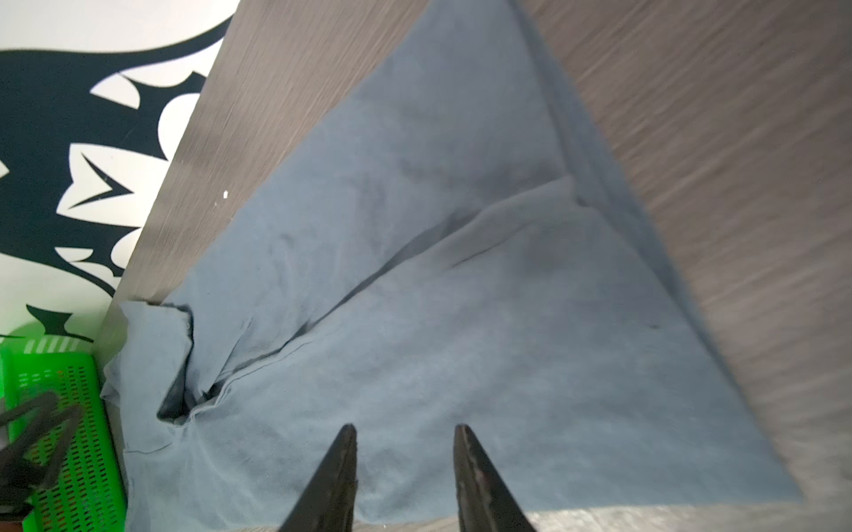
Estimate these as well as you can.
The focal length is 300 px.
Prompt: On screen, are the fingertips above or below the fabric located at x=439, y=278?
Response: below

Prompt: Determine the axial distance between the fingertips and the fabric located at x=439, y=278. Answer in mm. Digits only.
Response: 83

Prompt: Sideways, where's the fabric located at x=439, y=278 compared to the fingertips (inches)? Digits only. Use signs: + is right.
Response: +0.8

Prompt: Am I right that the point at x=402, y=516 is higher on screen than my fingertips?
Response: no

